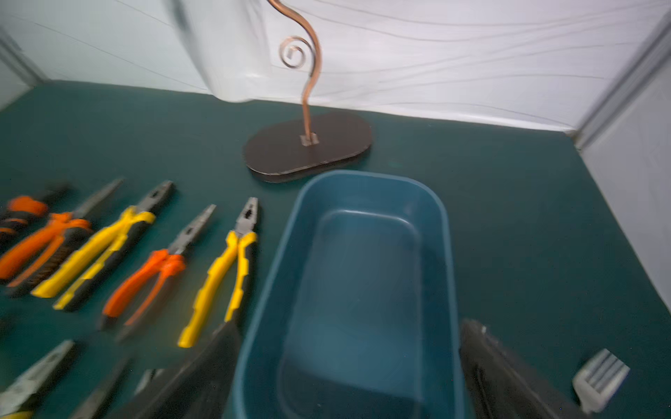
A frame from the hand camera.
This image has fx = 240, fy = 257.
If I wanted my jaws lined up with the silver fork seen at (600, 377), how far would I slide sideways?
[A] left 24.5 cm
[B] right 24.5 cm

B

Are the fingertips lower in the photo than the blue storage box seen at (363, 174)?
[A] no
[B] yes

B

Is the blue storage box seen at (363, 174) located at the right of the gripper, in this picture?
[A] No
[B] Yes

B

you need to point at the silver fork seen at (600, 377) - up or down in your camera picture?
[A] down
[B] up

A

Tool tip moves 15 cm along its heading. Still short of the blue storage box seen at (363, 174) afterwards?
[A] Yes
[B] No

A

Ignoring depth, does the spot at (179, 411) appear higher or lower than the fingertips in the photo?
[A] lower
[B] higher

A

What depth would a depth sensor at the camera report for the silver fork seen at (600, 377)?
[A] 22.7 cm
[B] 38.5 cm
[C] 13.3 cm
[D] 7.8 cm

A

